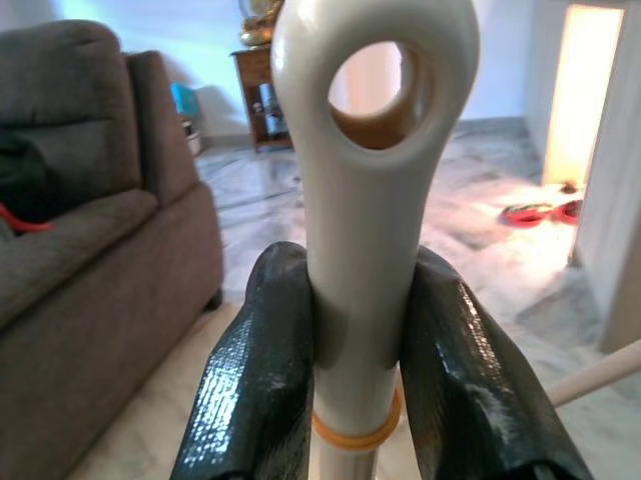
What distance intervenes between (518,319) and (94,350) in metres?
1.016

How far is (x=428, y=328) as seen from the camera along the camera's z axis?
6.9cm

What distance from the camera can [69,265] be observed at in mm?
799

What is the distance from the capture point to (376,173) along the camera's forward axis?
60mm

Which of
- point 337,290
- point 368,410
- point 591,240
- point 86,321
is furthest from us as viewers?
point 591,240

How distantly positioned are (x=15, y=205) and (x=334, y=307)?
3.183 feet

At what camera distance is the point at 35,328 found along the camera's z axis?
2.553ft

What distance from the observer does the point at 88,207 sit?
0.868 metres

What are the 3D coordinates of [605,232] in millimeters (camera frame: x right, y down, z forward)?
(654, -15, 946)

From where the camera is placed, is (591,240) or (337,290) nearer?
(337,290)

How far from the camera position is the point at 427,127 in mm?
62

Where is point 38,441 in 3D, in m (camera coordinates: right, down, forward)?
(-0.552, 0.391, 0.778)

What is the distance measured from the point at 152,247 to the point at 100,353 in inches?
9.85

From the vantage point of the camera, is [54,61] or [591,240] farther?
[591,240]

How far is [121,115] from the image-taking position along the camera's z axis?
0.891 metres

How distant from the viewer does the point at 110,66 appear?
86.7 cm

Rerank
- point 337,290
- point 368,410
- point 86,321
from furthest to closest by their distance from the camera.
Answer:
point 86,321 → point 368,410 → point 337,290

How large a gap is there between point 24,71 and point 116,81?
0.179 metres

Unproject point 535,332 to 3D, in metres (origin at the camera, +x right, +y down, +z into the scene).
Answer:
(0.529, 0.237, 1.024)

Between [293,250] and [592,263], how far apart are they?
1.151 m

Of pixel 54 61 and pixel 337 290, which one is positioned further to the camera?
pixel 54 61

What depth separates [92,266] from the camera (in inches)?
32.55
